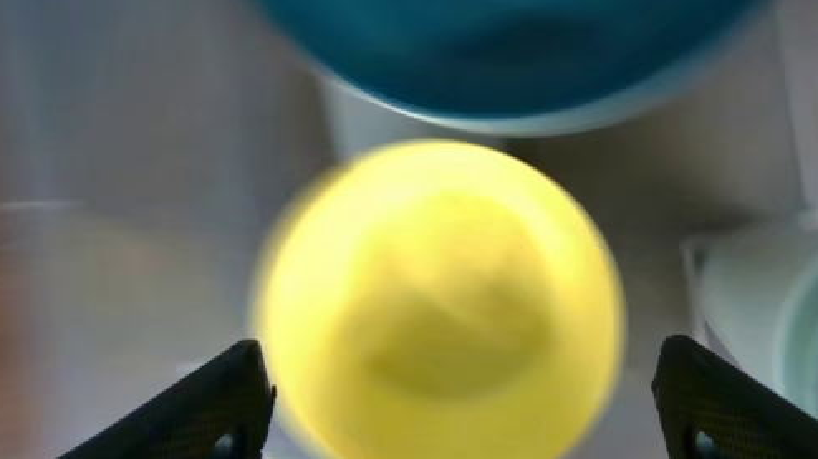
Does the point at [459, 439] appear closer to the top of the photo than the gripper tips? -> No
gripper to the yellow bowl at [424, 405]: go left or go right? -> Left
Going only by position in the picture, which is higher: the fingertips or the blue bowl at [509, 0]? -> The blue bowl at [509, 0]
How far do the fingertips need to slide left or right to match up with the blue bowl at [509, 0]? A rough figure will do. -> Right 2 centimetres
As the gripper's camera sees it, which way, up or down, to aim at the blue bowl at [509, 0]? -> Up
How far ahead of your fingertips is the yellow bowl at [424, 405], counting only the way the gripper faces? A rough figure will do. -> 8 centimetres
